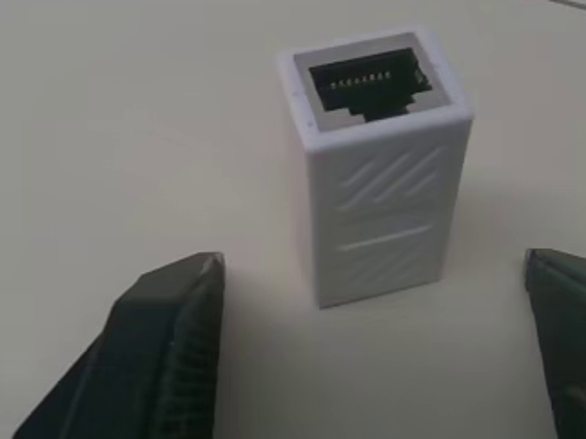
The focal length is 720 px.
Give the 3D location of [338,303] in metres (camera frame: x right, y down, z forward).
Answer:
(0.007, 0.012, 0.101)

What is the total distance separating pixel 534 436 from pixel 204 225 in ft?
0.18

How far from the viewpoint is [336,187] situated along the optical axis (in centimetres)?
8.4

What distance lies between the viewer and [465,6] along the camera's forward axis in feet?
0.45

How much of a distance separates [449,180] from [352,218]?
0.01 m

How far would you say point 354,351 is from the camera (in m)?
0.10

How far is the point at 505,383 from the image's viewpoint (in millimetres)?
94

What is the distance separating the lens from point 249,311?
0.334 feet

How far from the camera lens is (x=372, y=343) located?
0.10 meters

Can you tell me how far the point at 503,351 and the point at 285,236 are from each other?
0.04 metres

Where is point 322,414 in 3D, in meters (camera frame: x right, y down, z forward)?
(0.004, 0.025, 0.093)

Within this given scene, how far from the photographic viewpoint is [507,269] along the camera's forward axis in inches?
4.06

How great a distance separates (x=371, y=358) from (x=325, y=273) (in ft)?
0.04

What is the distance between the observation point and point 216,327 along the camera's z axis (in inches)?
3.75

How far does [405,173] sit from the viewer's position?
84 mm

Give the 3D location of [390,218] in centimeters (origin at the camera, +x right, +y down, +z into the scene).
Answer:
(1.2, 0.0, 8.9)
